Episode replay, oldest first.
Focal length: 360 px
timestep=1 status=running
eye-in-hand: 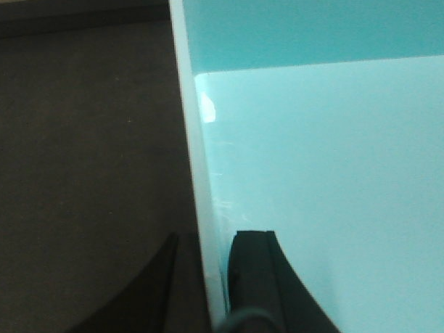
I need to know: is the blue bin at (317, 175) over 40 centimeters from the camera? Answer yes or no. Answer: No.
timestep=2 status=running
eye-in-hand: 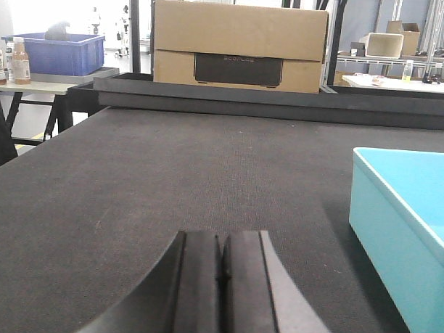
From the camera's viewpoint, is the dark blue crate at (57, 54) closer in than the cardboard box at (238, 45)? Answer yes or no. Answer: No.
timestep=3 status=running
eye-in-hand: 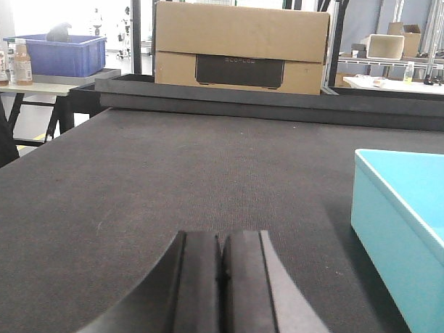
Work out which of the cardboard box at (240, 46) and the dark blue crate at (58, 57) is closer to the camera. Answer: The cardboard box.
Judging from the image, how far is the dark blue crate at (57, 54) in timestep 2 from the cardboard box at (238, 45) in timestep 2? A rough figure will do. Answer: About 92 centimeters.
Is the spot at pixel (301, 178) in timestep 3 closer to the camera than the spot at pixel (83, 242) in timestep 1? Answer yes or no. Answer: No.
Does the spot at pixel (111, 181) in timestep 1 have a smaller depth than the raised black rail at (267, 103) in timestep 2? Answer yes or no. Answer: Yes.
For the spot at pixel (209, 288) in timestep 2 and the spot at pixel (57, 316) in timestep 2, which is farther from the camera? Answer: The spot at pixel (57, 316) in timestep 2.
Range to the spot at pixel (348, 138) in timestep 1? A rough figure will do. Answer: About 22 centimeters.
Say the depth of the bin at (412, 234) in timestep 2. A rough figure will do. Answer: About 30 centimeters.
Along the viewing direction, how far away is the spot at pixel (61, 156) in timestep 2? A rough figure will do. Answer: About 64 centimeters.
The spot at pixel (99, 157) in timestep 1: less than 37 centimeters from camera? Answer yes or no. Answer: No.
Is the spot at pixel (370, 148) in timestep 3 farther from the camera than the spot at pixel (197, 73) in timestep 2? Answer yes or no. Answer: No.
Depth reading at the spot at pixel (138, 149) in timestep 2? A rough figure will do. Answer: About 70 centimeters.
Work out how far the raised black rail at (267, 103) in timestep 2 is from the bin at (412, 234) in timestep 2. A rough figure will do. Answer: About 72 centimeters.
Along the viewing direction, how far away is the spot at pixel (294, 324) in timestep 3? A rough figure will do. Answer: About 7 centimeters.
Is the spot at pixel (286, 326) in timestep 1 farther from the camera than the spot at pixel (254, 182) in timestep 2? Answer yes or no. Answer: No.
